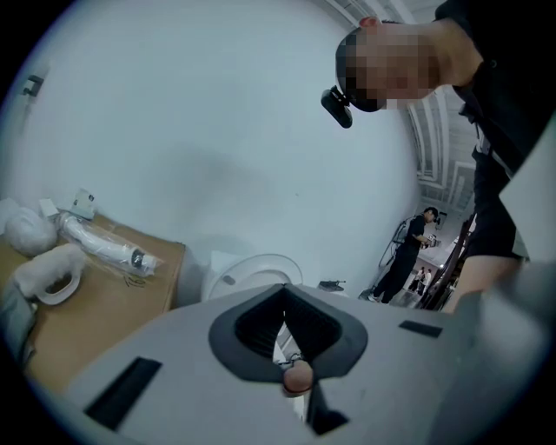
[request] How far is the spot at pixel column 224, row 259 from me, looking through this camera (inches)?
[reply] 14.9 in
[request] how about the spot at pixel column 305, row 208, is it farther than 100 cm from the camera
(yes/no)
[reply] no
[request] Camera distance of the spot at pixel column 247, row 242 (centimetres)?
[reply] 57.0 cm
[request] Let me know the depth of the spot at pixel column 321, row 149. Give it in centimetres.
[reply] 60.4 cm
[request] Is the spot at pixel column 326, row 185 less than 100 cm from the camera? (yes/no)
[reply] yes
